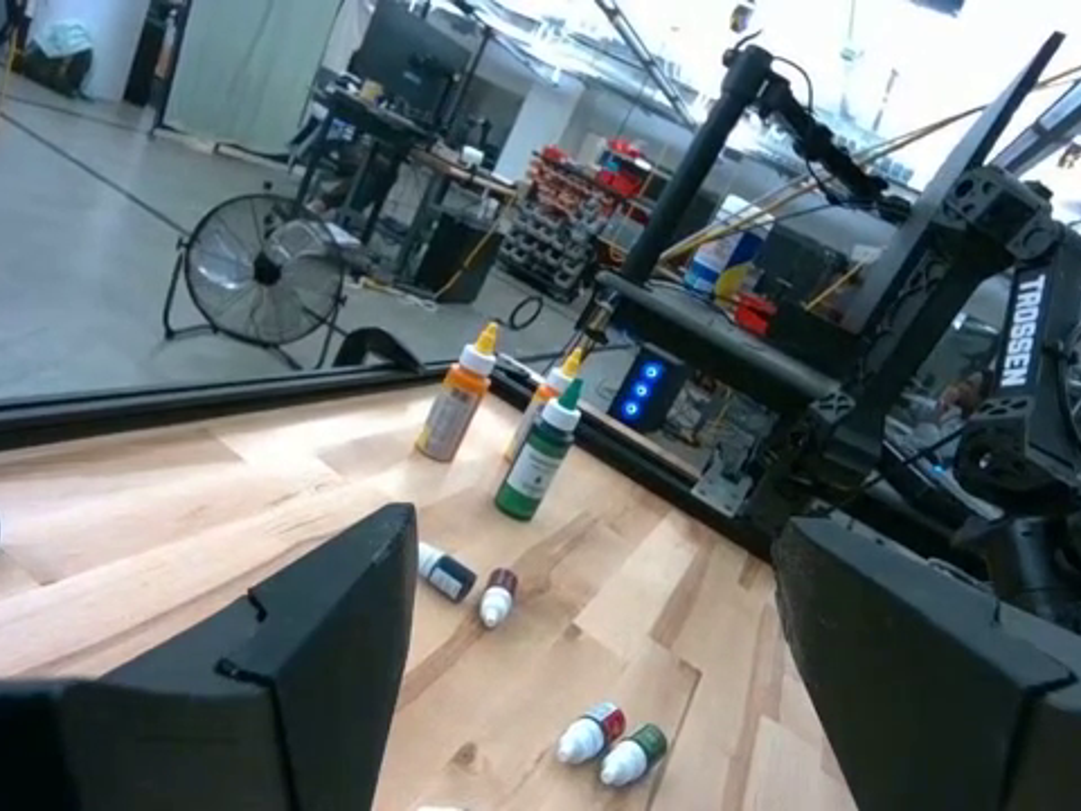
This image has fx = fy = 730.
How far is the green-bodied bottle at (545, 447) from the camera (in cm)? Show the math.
Real span ~ 12.0 cm
Edge pixels: (508, 515), (580, 385)
Span in the image = sqrt((580 - 508)**2 + (515 - 385)**2) = 149 px
Depth = focal length * real span / span in the image = 730 * 12.0 / 149 = 58.8 cm
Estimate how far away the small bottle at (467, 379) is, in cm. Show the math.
Real span ~ 12.3 cm
Edge pixels: (430, 456), (494, 327)
Span in the image = sqrt((494 - 430)**2 + (456 - 327)**2) = 144 px
Depth = focal length * real span / span in the image = 730 * 12.3 / 144 = 62.4 cm
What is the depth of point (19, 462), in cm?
38.3
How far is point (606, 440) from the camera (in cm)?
88.9
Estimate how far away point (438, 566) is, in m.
0.443
